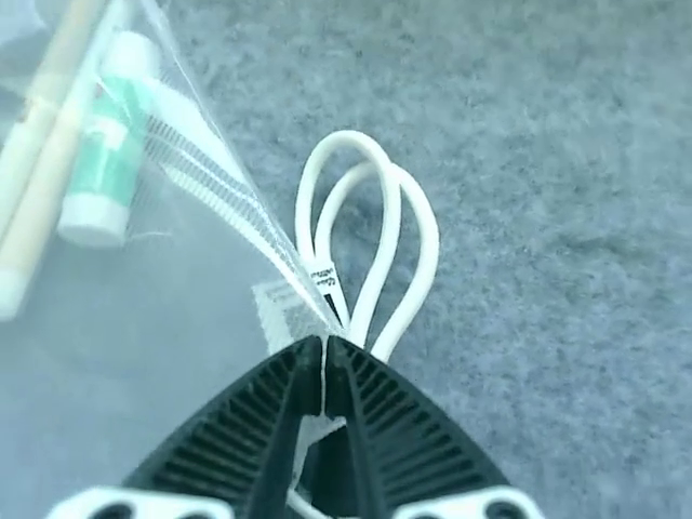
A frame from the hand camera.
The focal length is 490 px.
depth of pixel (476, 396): 15 centimeters
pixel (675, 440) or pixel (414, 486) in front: pixel (414, 486)
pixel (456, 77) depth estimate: 20 centimeters
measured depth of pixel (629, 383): 15 centimeters
